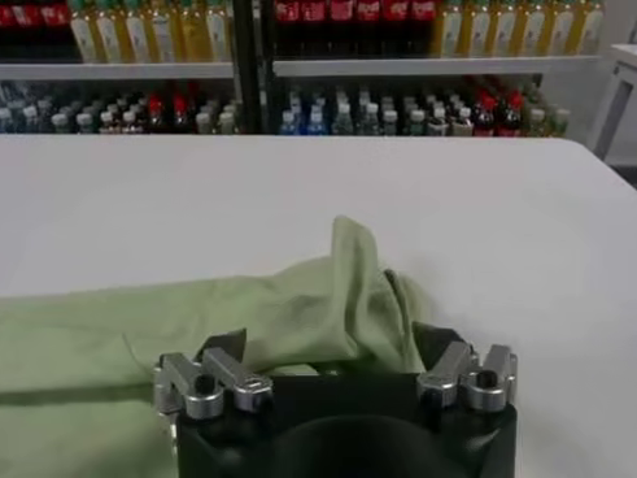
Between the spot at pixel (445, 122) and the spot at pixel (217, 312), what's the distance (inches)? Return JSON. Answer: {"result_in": 45.0}
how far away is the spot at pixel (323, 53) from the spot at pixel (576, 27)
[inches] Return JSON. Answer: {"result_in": 26.1}
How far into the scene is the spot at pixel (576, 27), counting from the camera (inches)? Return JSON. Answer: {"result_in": 43.8}
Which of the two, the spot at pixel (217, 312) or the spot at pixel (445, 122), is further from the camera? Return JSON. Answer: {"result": "spot at pixel (445, 122)"}
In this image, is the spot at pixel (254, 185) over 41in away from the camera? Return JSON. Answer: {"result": false}
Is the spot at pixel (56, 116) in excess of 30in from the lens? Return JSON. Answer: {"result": true}
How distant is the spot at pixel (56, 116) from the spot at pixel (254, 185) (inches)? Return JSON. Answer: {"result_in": 44.8}
